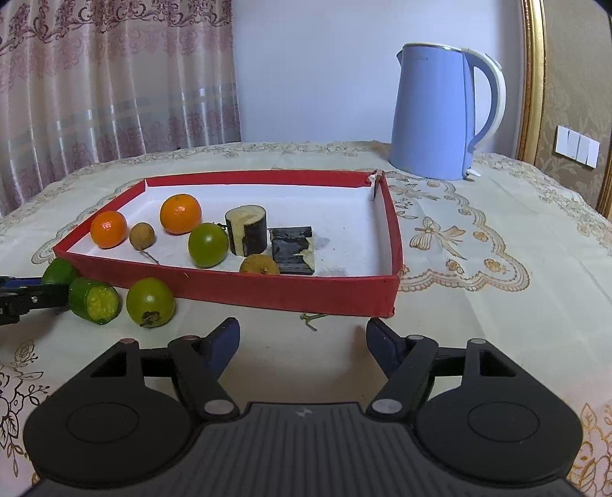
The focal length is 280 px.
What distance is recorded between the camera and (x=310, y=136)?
117.6cm

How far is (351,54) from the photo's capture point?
895mm

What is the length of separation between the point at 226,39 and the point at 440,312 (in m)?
1.456

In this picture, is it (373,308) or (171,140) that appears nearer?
(373,308)

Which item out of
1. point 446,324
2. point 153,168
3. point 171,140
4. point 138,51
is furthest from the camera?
point 171,140

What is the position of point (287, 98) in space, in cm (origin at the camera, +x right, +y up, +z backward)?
(-7.1, 68.3, -112.2)

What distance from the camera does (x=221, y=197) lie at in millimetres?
348

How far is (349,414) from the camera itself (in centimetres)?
5.4

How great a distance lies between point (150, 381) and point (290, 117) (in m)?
1.241

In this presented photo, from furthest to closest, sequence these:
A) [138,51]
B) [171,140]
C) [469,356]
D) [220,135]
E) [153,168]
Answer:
[220,135] > [171,140] > [138,51] > [153,168] > [469,356]

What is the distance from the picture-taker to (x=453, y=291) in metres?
0.200

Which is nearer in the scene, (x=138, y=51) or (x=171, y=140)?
(x=138, y=51)

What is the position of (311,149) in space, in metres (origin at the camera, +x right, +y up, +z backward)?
(0.017, 0.215, -0.562)

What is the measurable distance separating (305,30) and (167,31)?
580 millimetres

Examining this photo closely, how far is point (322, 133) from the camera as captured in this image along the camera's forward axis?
44.97 inches

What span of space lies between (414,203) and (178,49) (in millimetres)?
1218

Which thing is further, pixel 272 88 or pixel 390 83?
pixel 272 88

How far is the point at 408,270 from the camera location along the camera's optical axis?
223mm

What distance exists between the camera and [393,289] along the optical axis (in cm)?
16.6

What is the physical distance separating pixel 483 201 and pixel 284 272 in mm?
318

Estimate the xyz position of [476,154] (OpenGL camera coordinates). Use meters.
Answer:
(0.431, 0.248, -0.588)

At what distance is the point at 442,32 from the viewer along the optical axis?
2.220ft

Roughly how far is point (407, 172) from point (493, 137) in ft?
2.134
